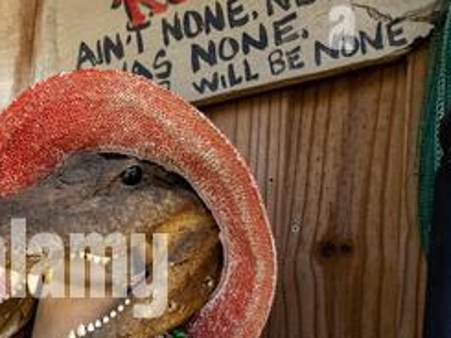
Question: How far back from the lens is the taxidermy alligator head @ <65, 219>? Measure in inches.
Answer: 39.8 in.

